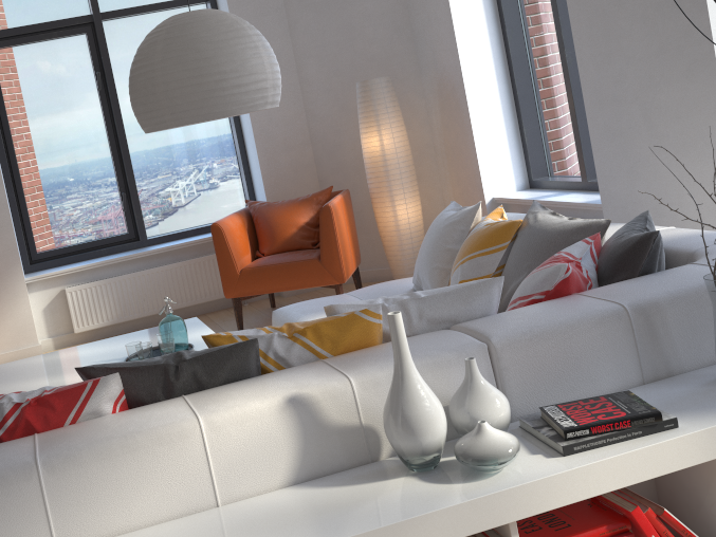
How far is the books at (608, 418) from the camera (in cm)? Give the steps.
Endpoints: (548, 423), (652, 405)
True size ≈ 26.6 cm
Apparent size = √((652 − 548)² + (423 − 405)²) = 106 px
Focal length ≈ 940 px
Depth = focal length × true size ÷ apparent size = 940 × 26.6 ÷ 106 = 235.9 cm
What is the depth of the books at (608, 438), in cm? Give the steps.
Endpoints: (520, 428), (678, 425)
True size ≈ 40.0 cm
Apparent size = √((678 − 520)² + (428 − 425)²) = 158 px
Depth = focal length × true size ÷ apparent size = 940 × 40.0 ÷ 158 = 238.0 cm
